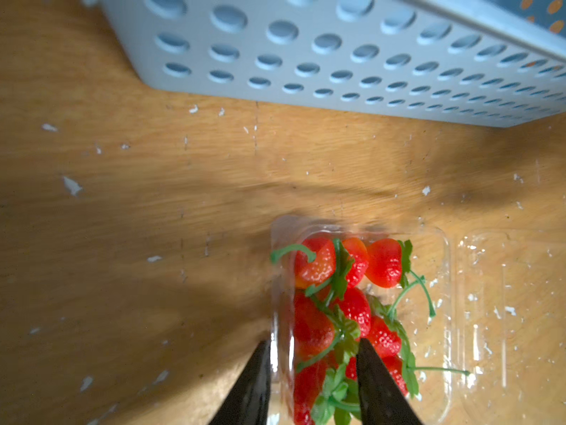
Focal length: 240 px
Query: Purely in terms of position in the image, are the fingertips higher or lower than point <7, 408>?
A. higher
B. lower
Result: A. higher
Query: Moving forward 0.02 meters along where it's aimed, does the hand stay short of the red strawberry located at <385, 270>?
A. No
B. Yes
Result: B. Yes
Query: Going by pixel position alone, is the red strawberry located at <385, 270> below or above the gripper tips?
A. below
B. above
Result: B. above
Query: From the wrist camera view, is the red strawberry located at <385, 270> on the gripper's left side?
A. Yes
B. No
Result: B. No
